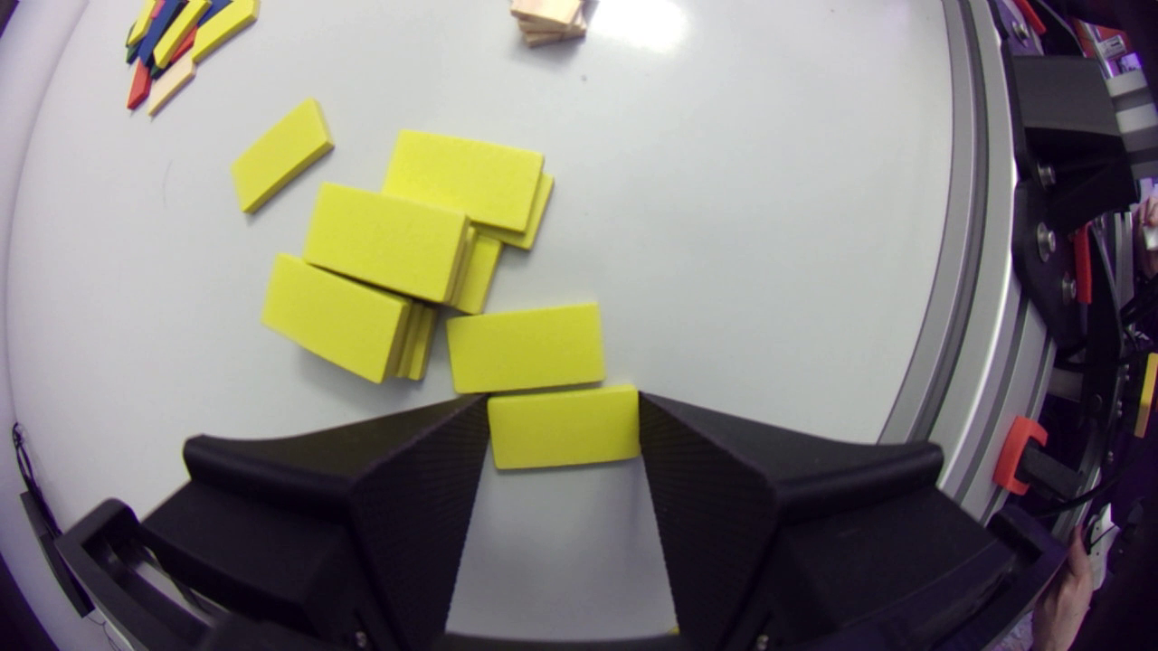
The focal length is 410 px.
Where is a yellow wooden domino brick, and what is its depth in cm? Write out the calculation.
Position in the image: (528, 349)
Edge pixels: (450, 357), (600, 341)
Span in pixels = sqrt((600 - 450)^2 + (357 - 341)^2) = 151 px
Actual span ≈ 4.1 cm
Distance from the camera = focal length * actual span / span in pixels = 410 * 4.1 / 151 = 11.1 cm
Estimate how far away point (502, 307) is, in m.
0.11
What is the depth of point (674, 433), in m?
0.10
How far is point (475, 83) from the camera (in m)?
0.11
